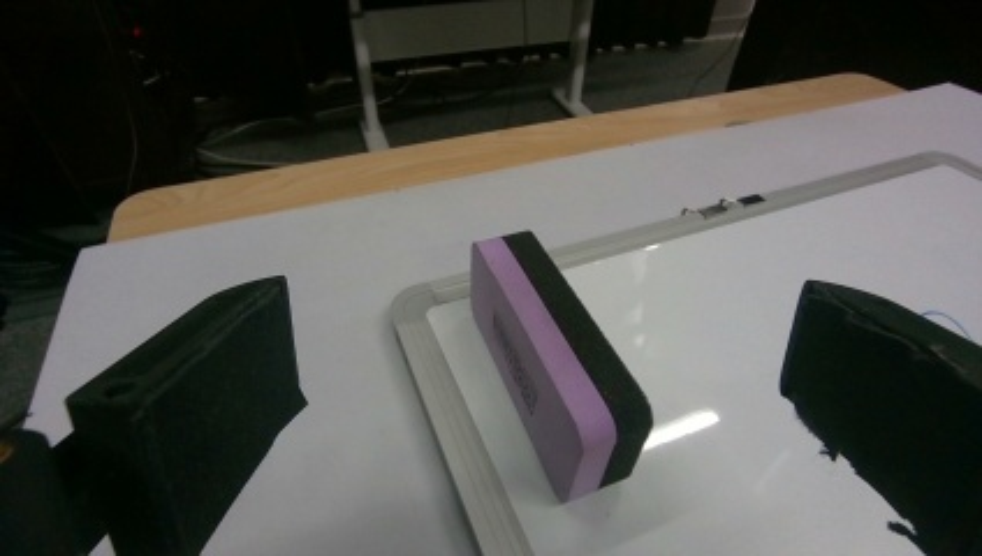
(1) I'd like the distance from the camera to the eraser at x=577, y=397.
Solution: Approximately 16.5cm.
(2) How long is the eraser at x=577, y=397, measured along its longest visible side?
Solution: About 10.8cm, I think.
